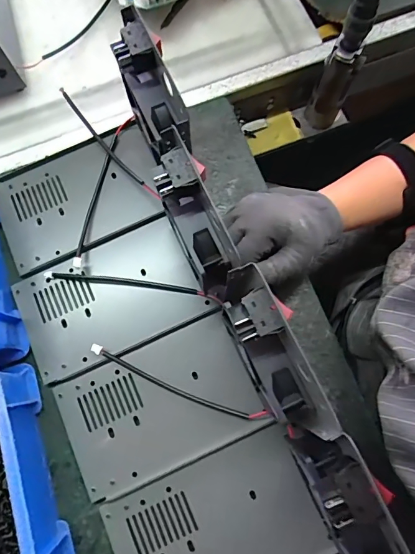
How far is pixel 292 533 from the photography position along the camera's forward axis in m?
0.37

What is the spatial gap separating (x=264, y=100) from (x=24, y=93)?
11.99 inches

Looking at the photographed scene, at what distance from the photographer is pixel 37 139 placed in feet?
1.57

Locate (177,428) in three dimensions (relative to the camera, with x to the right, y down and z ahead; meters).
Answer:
(-0.029, 0.142, 0.393)

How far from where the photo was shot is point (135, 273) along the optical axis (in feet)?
1.41

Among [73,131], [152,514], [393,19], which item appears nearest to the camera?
[152,514]

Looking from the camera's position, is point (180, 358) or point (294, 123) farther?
point (294, 123)

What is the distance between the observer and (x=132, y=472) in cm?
38.4

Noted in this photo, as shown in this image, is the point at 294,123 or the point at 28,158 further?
the point at 294,123

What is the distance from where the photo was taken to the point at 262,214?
1.261 feet

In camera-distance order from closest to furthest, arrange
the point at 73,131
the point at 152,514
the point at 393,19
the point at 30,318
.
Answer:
1. the point at 152,514
2. the point at 30,318
3. the point at 73,131
4. the point at 393,19

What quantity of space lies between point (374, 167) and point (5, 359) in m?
0.42

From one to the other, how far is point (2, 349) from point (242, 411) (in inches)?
9.28

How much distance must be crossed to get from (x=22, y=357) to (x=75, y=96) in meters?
0.31

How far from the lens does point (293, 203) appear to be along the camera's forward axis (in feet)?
1.32

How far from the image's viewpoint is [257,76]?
0.49m

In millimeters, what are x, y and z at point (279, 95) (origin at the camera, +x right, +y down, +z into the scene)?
(93, -236, 531)

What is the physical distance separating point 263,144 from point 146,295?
10.55 inches

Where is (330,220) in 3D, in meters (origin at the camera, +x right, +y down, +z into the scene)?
(0.119, -0.055, 0.402)

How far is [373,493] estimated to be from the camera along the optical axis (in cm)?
24.3

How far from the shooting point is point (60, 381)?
401 mm

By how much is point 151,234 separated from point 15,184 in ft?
0.56

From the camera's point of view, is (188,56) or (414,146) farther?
(188,56)
